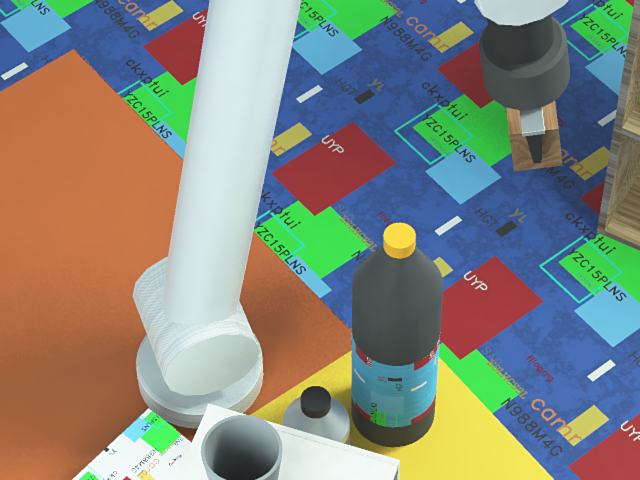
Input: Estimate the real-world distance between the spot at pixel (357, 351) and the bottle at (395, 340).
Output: 0.07 meters
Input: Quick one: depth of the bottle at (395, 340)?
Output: 2.06 meters
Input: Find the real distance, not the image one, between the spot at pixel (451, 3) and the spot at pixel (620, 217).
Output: 0.55 meters
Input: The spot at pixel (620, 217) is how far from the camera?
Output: 3.50 meters
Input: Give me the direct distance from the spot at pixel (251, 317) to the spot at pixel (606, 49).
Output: 1.58 meters
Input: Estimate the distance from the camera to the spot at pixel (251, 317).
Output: 2.32 meters
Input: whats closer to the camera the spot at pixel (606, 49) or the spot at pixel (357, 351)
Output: The spot at pixel (357, 351)
